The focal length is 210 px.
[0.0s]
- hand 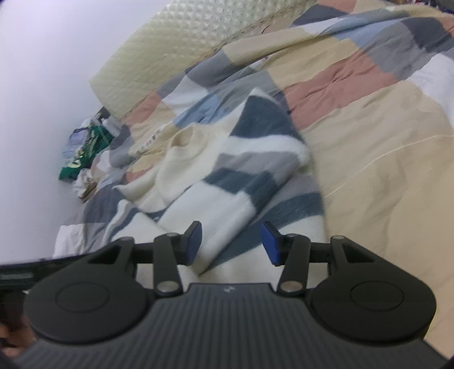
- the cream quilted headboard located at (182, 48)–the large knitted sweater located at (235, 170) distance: 96.6 cm
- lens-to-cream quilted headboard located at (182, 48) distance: 94.4 cm
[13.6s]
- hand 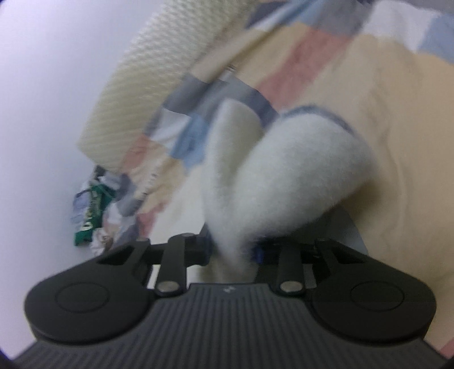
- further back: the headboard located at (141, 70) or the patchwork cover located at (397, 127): the headboard
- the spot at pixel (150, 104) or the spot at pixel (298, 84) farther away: the spot at pixel (150, 104)
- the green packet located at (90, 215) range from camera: 113.7 cm
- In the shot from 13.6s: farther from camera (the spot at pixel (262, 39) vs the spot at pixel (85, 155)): the spot at pixel (85, 155)
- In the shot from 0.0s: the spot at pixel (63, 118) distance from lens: 129.6 cm
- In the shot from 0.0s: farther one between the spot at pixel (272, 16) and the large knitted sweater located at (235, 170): the spot at pixel (272, 16)
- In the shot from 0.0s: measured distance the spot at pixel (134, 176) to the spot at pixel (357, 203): 65.7 cm
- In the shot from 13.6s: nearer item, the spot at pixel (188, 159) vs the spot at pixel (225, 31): the spot at pixel (188, 159)
